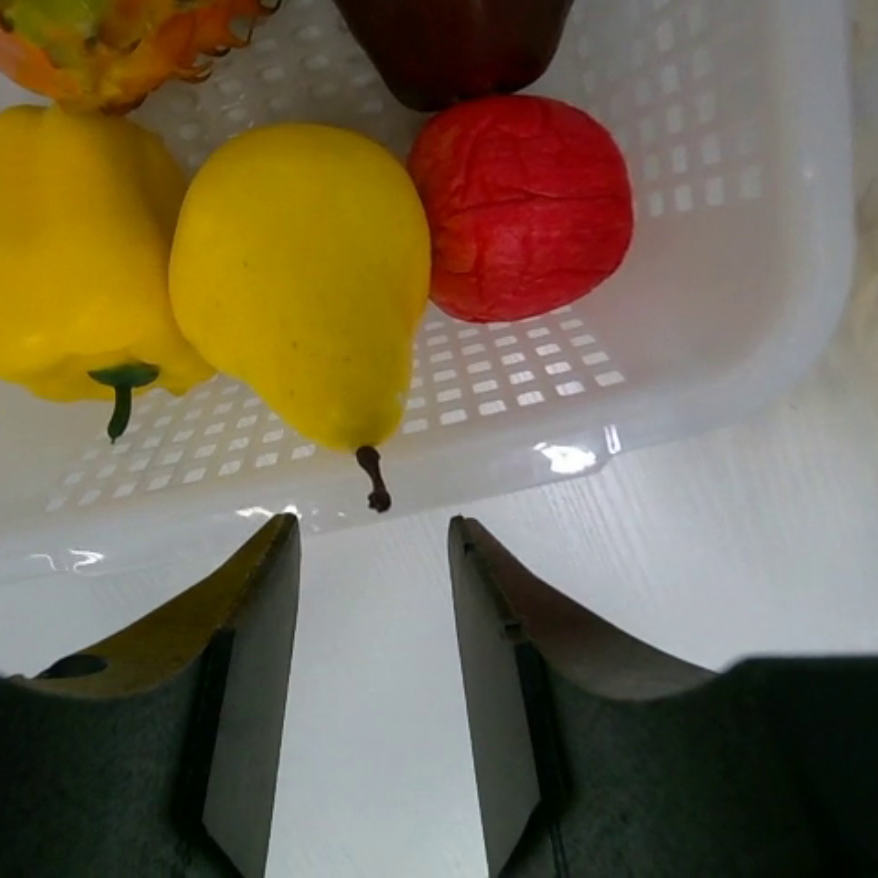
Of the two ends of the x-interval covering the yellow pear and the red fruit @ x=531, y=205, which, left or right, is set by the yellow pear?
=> left
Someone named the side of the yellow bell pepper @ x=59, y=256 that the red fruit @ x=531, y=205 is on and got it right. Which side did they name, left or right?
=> right
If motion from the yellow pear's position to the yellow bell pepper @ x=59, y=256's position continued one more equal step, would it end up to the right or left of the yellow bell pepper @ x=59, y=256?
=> left
